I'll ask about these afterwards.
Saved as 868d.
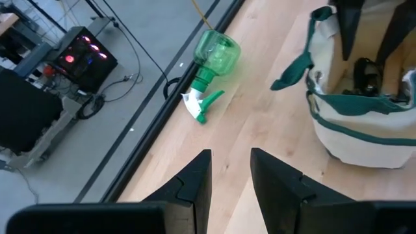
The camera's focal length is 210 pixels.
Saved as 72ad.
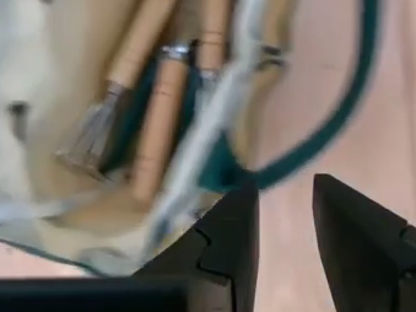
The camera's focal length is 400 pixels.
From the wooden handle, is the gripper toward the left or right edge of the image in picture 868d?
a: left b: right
a

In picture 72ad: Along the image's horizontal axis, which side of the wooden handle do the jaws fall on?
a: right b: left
a

